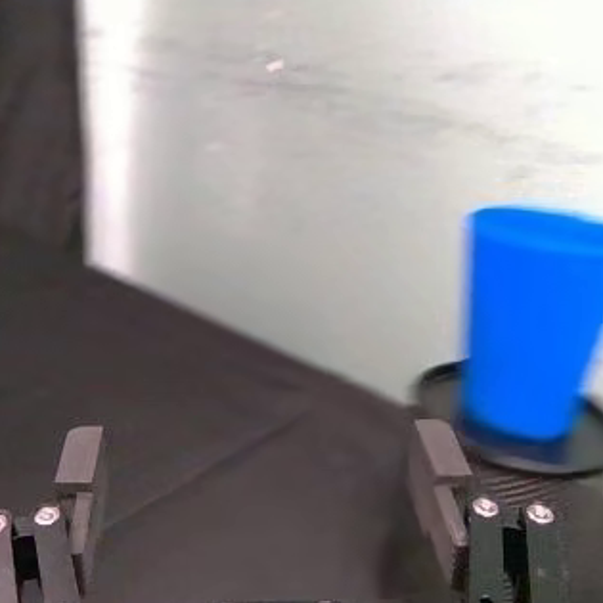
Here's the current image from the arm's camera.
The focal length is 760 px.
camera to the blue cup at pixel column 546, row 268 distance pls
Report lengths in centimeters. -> roughly 27.1 centimeters
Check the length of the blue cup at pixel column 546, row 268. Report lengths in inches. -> roughly 3.8 inches
